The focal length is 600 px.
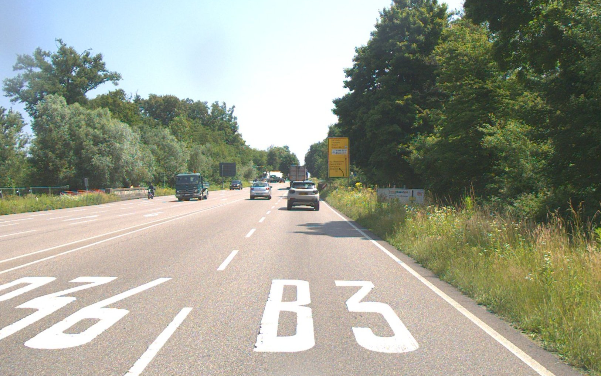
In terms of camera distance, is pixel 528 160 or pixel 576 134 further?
pixel 528 160

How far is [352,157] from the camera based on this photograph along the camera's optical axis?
59013 millimetres

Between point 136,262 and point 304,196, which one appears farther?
point 304,196

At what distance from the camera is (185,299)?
784cm

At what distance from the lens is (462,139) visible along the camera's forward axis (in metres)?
37.5

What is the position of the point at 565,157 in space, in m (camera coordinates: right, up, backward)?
(10.55, 1.18, -23.55)

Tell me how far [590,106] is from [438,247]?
1100 centimetres

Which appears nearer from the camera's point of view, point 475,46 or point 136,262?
point 136,262

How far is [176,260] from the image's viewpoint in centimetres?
1128

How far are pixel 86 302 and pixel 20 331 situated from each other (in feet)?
4.70

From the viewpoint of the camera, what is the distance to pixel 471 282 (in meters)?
8.47

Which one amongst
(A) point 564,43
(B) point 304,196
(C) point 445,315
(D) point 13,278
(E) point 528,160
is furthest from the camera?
(B) point 304,196

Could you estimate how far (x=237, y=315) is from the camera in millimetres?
6877

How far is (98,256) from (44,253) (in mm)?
1647

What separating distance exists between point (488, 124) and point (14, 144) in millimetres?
51455

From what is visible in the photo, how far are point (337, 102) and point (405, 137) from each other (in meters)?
9.74

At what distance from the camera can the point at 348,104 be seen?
56.4 metres

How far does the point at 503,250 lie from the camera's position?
961cm

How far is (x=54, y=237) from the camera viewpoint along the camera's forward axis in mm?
17108

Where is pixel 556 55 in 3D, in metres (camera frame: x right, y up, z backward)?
(8.92, 4.40, -20.57)

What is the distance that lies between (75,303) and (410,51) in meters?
46.6

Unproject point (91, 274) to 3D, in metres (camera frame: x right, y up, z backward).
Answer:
(-3.35, -1.31, -9.67)

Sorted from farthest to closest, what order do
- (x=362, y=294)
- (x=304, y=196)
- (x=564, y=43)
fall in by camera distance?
(x=304, y=196)
(x=564, y=43)
(x=362, y=294)
